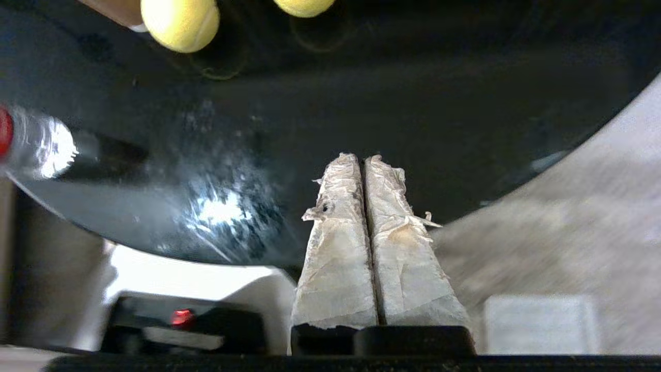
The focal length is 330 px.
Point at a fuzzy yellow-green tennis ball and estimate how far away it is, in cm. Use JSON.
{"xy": [182, 21], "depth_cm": 29.6}
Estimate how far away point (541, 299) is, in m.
0.618
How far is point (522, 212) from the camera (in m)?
0.648
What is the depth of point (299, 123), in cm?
32.3
